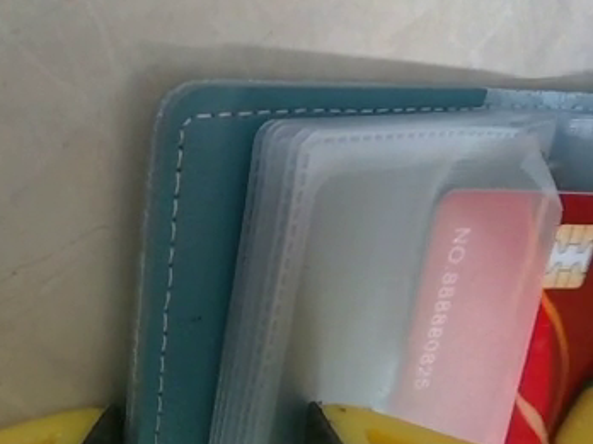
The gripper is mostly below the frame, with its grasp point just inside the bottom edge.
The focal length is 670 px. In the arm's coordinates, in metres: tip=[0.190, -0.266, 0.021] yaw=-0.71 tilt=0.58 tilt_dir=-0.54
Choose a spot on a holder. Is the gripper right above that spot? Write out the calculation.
Holder: pixel (183, 288)
Spot straight below the gripper: (210, 438)
Error right in the image ≈ -0.002 m
Error up in the image ≈ 0.024 m
Image right, in the arm's axes = (cos(yaw), sin(yaw)) = (cos(-0.71), sin(-0.71)) = (0.758, -0.652)
Image up, in the arm's axes = (-sin(yaw), cos(yaw)) = (0.652, 0.758)
Move = error right × image right + error up × image up = -0.002 × (0.758, -0.652) + 0.024 × (0.652, 0.758) = (0.014, 0.019) m
Target = tip + move = (0.190, -0.266) + (0.014, 0.019) = (0.204, -0.247) m
Distance to move = √(0.014² + 0.019²) = 0.024 m
Lined up (within 0.02 m)? 0.024 ≥ 0.02, so no
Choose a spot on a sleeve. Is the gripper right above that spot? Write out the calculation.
Sleeve: pixel (385, 237)
Spot straight below the gripper: (210, 438)
Error right in the image ≈ 0.025 m
Error up in the image ≈ 0.027 m
Image right, in the arm's axes = (cos(yaw), sin(yaw)) = (cos(-0.71), sin(-0.71)) = (0.758, -0.652)
Image up, in the arm's axes = (-sin(yaw), cos(yaw)) = (0.652, 0.758)
Move = error right × image right + error up × image up = 0.025 × (0.758, -0.652) + 0.027 × (0.652, 0.758) = (0.037, 0.004) m
Target = tip + move = (0.190, -0.266) + (0.037, 0.004) = (0.227, -0.262) m
Distance to move = √(0.037² + 0.004²) = 0.037 m
Lined up (within 0.02 m)? 0.037 ≥ 0.02, so no
